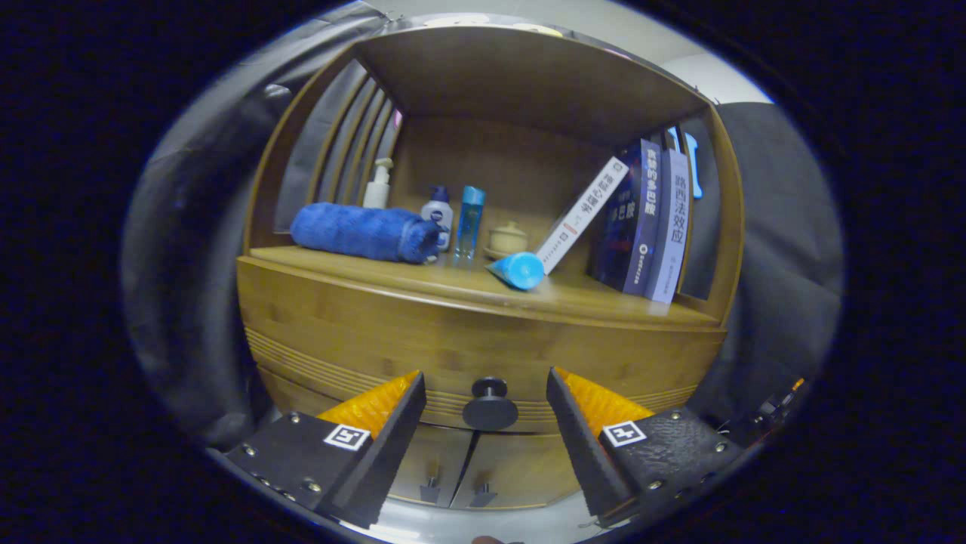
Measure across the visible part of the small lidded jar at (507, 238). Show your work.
Real span ~ 6.9 cm
Opposite edges: (487, 244), (526, 233)
Span in the image = sqrt((526 - 487)**2 + (244 - 233)**2) = 41 px
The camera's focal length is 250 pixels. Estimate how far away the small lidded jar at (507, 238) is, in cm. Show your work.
Distance = focal length * real span / span in the image = 250 * 6.9 / 41 = 42.1 cm
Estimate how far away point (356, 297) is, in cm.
15.6
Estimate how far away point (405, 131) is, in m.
0.447
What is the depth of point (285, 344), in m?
0.158
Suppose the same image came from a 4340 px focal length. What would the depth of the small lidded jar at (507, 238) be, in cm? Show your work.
Distance = focal length * real span / span in the image = 4340 * 6.9 / 41 = 730.4 cm
